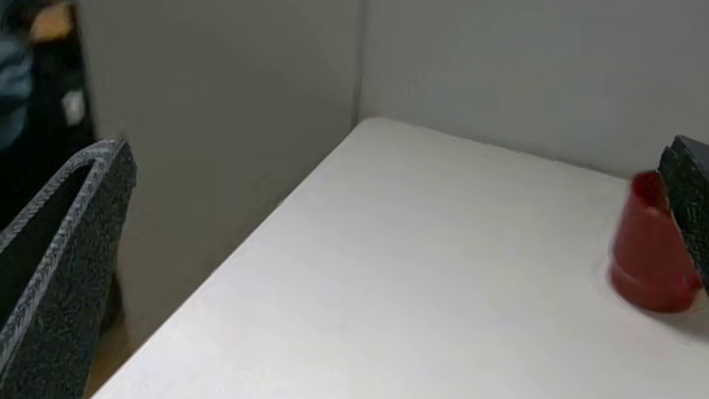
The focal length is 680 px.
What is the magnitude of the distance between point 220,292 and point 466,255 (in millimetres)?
209

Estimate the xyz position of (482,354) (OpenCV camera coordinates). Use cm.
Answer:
(9.1, 11.1, 49.6)

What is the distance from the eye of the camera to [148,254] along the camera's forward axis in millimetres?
1132

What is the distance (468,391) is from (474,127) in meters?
0.376

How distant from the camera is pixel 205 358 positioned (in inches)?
18.76

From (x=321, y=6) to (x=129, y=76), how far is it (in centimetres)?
32.9

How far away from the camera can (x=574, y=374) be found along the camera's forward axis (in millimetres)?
485

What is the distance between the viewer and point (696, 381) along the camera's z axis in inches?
19.07

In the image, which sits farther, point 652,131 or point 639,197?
point 652,131

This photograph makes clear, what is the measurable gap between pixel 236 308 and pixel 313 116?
38.1cm

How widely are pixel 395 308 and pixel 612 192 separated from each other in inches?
11.43

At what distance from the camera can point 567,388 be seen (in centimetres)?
47.4

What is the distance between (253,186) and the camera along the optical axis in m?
0.954

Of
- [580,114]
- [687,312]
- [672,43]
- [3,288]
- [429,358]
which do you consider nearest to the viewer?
[3,288]

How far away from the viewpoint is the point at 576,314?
0.536 m

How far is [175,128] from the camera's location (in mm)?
953

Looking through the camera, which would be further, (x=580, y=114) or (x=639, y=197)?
(x=580, y=114)

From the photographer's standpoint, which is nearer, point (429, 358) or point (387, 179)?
point (429, 358)

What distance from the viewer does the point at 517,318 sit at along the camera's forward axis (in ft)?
1.739

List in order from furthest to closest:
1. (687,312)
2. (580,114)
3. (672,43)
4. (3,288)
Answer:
(580,114) → (672,43) → (687,312) → (3,288)

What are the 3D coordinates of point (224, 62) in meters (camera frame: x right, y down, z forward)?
(-0.165, -0.174, 0.860)

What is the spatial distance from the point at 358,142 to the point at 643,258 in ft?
1.078

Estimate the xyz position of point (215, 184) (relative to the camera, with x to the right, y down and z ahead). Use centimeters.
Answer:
(-20.1, -2.2, 98.2)
